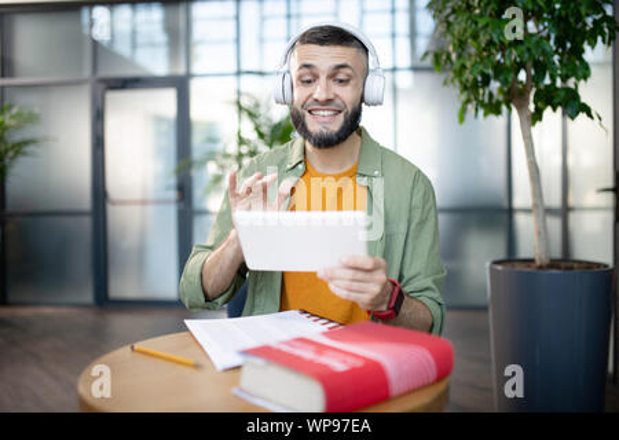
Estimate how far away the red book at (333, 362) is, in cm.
69.7
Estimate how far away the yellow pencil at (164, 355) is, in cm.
88.4
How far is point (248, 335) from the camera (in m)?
0.942
